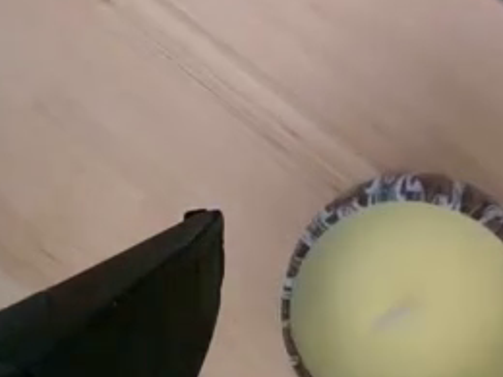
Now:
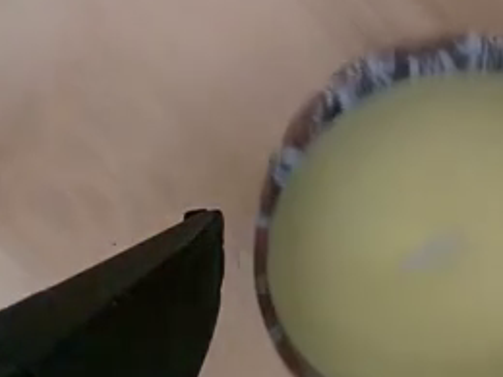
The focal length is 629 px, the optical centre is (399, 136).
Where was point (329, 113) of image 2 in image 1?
[303, 251]
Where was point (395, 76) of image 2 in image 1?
[336, 220]
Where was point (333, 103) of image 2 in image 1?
[306, 242]
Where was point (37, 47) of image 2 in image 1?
[136, 237]
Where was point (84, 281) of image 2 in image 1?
on the gripper
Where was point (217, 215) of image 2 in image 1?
on the gripper
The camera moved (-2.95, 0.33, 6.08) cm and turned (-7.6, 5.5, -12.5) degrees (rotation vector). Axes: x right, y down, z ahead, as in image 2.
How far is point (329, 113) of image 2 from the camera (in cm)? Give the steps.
Same point in image 1: (303, 251)
Lens distortion: small
Without the rotation = (303, 251) rotated by (7.6, -5.5, 12.5) degrees = (228, 138)
Disparity in x = 228 - 329 = -101 px
Pixels from centre = 228 - 399 = -171 px
Depth = (focal length * move right - pixels from centre * move ahead) / disparity = (629 * (-2.95) - (-171) * 6.08) / (-101) = (-1855.55 - (-1039.68)) / (-101) = -815.87 / (-101) = 8.1 cm
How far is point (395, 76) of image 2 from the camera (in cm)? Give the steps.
Same point in image 1: (336, 220)
Lens distortion: small
Without the rotation = (336, 220) rotated by (7.6, -5.5, 12.5) degrees = (267, 115)
Disparity in x = 267 - 395 = -128 px
Pixels from centre = 267 - 399 = -132 px
Depth = (focal length * move right - pixels from centre * move ahead) / disparity = (629 * (-2.95) - (-132) * 6.08) / (-128) = (-1855.55 - (-802.56)) / (-128) = -1052.99 / (-128) = 8.2 cm
